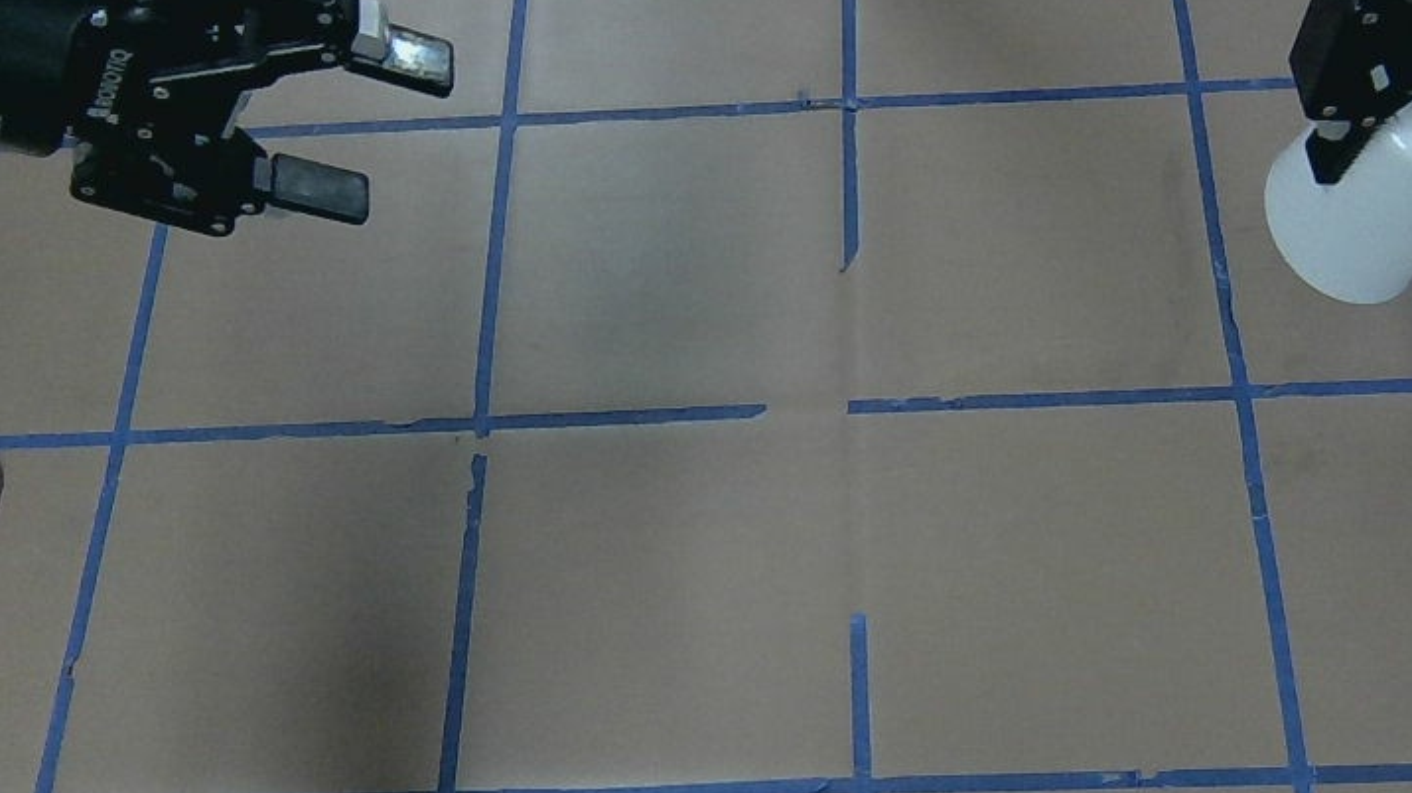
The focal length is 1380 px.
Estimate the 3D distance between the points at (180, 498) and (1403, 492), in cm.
76.5
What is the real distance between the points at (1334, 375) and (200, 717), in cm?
72.8
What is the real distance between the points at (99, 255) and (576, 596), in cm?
43.6
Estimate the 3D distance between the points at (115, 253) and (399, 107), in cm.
22.0
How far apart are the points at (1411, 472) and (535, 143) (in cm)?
62.7
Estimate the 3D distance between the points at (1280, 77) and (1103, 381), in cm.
27.6
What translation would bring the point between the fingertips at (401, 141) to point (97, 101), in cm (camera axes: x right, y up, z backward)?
-8.7, 0.2, 5.7
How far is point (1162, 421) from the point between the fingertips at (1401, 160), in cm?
33.3
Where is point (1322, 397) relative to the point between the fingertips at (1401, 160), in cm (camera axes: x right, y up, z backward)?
8.3, -8.7, -31.7
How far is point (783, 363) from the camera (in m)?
0.90
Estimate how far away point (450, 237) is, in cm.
95.2
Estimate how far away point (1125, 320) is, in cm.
90.0
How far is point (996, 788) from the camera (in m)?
0.78
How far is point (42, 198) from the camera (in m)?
0.99
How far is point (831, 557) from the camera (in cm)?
84.1
